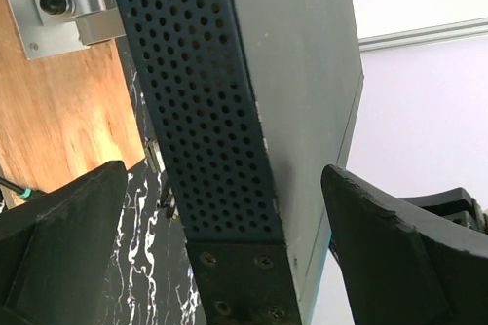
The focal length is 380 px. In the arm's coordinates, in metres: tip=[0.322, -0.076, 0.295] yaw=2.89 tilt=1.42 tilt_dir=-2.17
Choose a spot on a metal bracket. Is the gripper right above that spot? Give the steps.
Metal bracket: at (61, 17)
Spot straight below the gripper: (223, 172)
Error right in the image ≈ 0.112 m, ignoring height (the point only appears left of the landing spot because of the viewpoint)
Error up in the image ≈ 0.204 m
Image right, in the arm's axes = (cos(yaw), sin(yaw)) = (cos(2.89), sin(2.89)) = (-0.969, 0.249)
Image up, in the arm's axes = (-sin(yaw), cos(yaw)) = (-0.249, -0.969)
Move = error right * image right + error up * image up = 0.112 * (-0.969, 0.249) + 0.204 * (-0.249, -0.969) = (-0.159, -0.170) m
New position = tip + move = (0.322, -0.076) + (-0.159, -0.170) = (0.163, -0.246) m
Distance to move = sqrt((-0.159)^2 + (-0.170)^2) = 0.233 m
Lined up (within 0.02 m)? 0.233 >= 0.02, so no
